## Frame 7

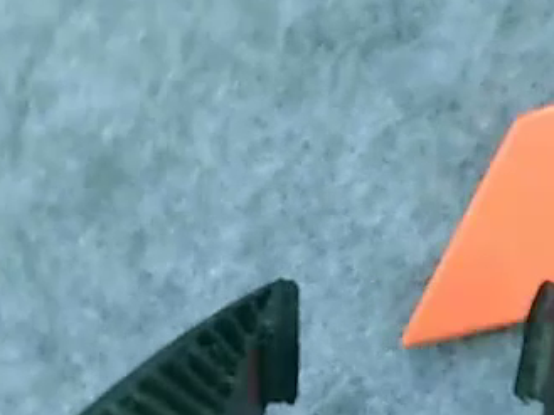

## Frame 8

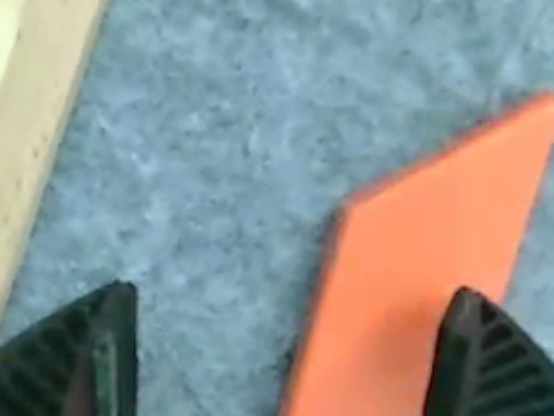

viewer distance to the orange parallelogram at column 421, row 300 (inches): 5.2
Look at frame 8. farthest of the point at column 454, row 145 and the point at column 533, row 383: point at column 454, row 145
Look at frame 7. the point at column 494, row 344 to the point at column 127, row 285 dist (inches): 3.2
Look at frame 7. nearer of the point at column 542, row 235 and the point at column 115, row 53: point at column 542, row 235
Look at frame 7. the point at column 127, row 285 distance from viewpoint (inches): 6.8
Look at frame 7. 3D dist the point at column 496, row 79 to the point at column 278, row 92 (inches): 1.7
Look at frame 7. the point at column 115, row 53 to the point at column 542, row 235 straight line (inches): 3.7
